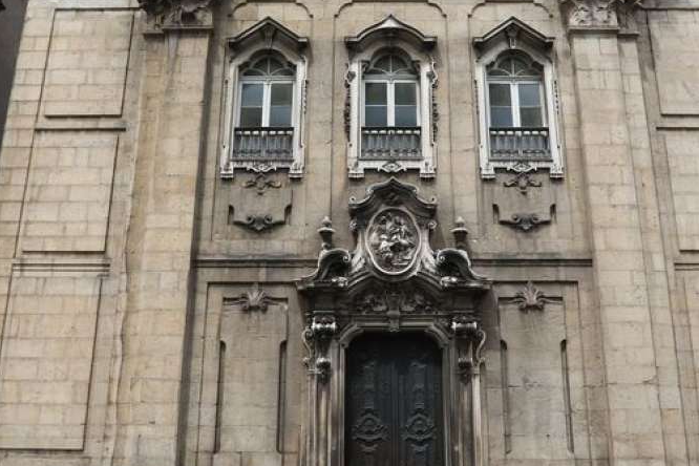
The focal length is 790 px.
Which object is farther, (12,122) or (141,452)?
(12,122)

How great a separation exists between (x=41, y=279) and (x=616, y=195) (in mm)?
11108

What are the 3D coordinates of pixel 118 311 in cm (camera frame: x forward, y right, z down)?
(1489, -433, 147)

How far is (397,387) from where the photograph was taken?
47.1 ft

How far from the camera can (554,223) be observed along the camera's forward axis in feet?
49.8

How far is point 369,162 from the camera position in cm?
1555

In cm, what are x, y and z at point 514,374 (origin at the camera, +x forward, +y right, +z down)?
(1426, 301, 257)

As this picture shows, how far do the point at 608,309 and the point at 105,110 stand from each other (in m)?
10.7

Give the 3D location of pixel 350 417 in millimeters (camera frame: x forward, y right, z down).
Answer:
(14133, 13, 3306)

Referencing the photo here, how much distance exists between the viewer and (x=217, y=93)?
53.2 feet

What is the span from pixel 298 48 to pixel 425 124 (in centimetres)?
311

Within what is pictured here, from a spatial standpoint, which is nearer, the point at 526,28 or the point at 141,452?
the point at 141,452

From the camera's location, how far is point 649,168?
606 inches

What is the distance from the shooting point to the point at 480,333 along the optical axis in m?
14.3

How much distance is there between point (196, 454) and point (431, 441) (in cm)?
418

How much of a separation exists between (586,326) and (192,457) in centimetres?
751

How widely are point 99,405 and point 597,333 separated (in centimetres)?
920

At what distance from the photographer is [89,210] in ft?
51.4

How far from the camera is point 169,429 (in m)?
13.8

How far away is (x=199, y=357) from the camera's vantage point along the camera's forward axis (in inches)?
572
